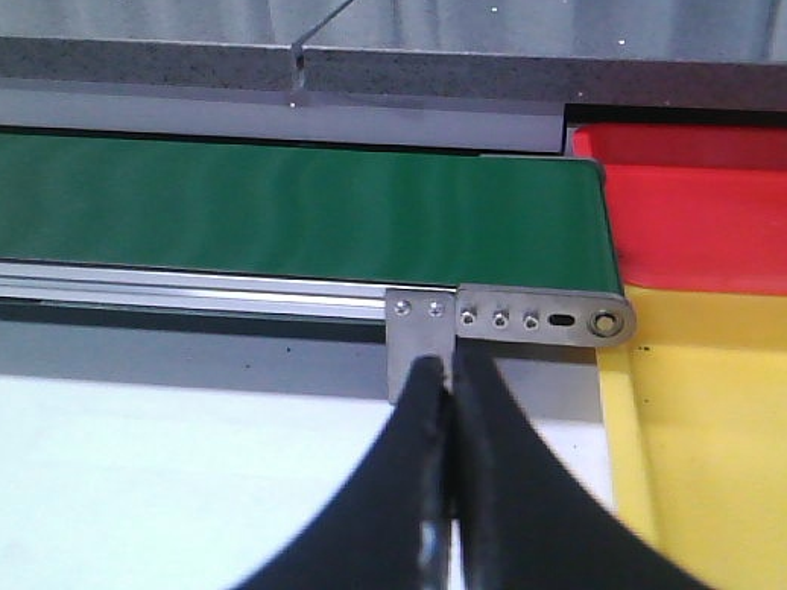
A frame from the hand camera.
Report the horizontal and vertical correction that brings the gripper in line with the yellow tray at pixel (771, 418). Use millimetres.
152 mm right; 151 mm down
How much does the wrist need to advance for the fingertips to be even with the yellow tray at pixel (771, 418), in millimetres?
206 mm
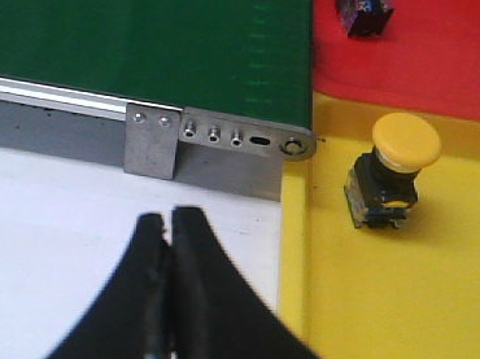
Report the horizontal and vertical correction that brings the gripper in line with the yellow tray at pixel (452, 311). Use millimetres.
161 mm right; 181 mm down
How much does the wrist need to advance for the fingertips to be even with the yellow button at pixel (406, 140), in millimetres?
228 mm
